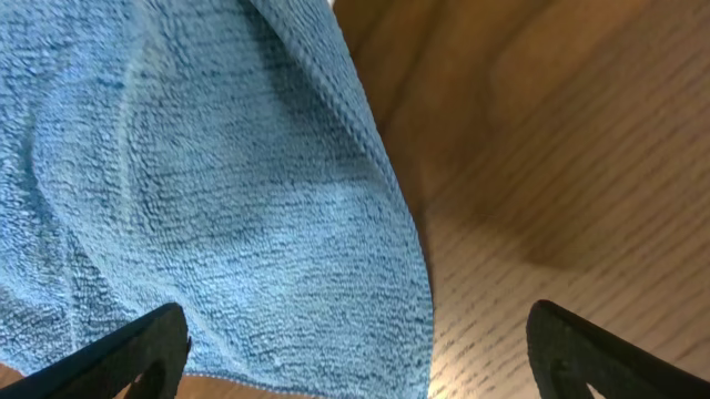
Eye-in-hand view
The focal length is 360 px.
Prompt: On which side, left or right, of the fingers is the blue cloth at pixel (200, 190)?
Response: left

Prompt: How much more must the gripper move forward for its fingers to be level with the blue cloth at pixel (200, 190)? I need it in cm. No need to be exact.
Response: 4

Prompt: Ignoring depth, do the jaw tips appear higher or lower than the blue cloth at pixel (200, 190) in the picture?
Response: lower

